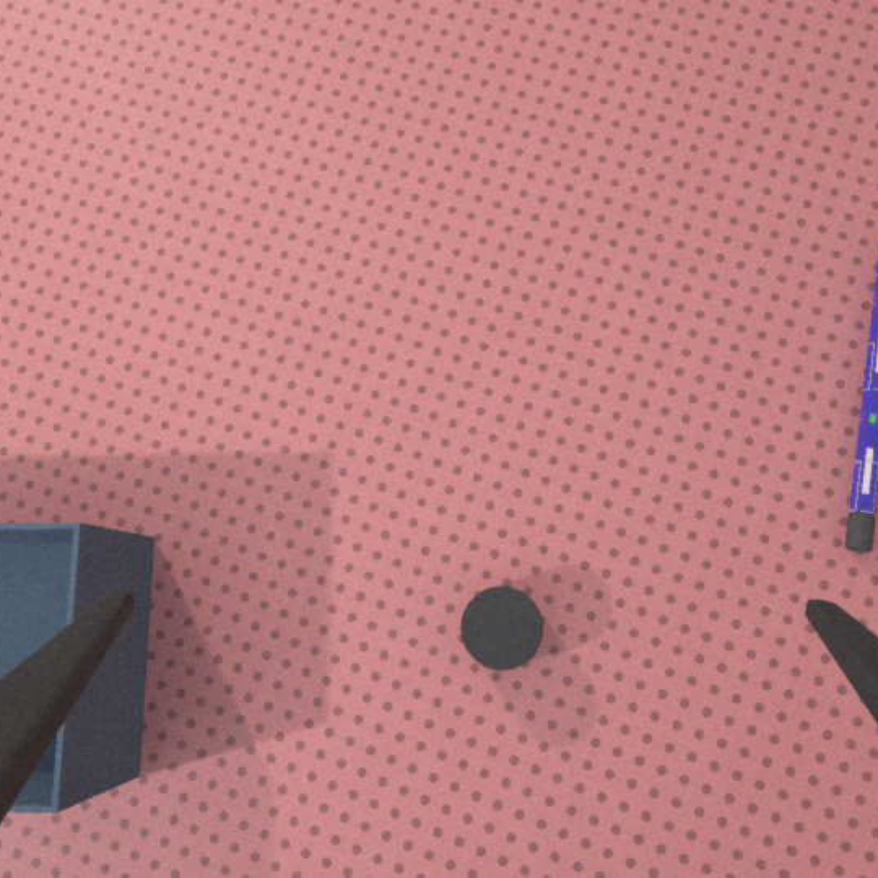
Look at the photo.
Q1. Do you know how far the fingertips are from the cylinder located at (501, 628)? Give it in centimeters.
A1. The cylinder located at (501, 628) lies roughly 20.2 cm from the fingertips.

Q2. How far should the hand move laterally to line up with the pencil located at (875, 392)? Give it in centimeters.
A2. To line the gripper up with the pencil located at (875, 392), it needs to move 16.8 cm right.

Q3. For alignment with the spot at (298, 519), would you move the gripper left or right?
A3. To grasp the spot at (298, 519), the jaws have to slide left.

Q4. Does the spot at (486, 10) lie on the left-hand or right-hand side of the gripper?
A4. The side of the gripper that the spot at (486, 10) is on is the right.

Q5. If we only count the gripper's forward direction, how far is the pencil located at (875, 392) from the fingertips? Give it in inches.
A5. To be level with the pencil located at (875, 392), the gripper must still advance 8.5 in.

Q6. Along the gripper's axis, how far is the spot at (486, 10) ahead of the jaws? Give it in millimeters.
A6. Ignoring sideways offset, the spot at (486, 10) is ahead of the fingertips along the tool axis by 334 mm.

